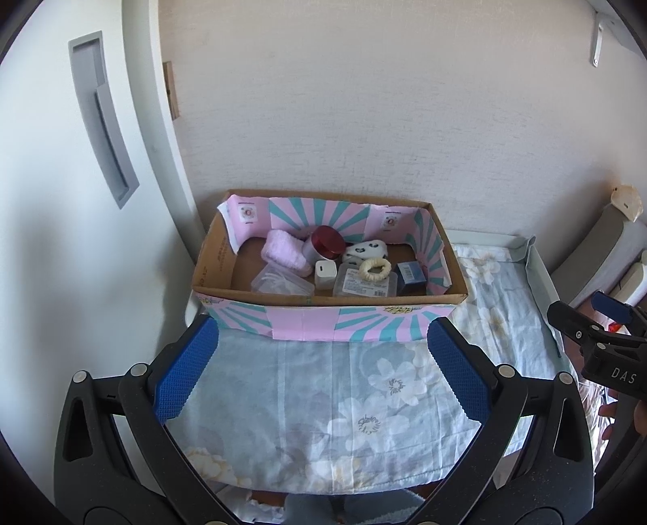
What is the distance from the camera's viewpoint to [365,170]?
0.332 m

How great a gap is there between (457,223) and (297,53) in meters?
0.381

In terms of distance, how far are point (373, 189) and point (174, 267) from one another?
1.115 feet

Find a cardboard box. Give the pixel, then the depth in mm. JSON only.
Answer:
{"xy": [213, 258], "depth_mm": 303}

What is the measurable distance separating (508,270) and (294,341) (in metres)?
0.461

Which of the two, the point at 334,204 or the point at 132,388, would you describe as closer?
the point at 132,388

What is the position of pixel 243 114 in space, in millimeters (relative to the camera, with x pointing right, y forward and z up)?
(-99, 249, 181)

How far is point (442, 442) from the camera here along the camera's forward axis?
24.7 centimetres

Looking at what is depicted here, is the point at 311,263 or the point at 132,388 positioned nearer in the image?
the point at 132,388

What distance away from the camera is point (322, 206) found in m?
0.356

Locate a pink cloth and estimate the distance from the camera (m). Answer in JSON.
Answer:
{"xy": [283, 247], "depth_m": 0.361}

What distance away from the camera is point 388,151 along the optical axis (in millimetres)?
309

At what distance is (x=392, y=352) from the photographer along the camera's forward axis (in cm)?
33.5

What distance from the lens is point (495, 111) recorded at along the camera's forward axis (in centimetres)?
23.5

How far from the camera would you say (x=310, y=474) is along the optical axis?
218 mm

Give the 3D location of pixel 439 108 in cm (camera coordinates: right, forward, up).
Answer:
(14.9, 25.2, 20.1)

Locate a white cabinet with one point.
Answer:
(81, 201)

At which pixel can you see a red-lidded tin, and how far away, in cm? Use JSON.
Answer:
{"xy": [325, 241], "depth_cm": 36.9}

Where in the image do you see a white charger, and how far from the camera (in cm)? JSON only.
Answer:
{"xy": [325, 273], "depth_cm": 35.0}

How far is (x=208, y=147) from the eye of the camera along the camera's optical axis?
0.275 metres

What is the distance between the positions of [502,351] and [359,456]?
289 millimetres

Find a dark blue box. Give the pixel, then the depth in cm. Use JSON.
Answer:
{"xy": [409, 277], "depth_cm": 35.4}
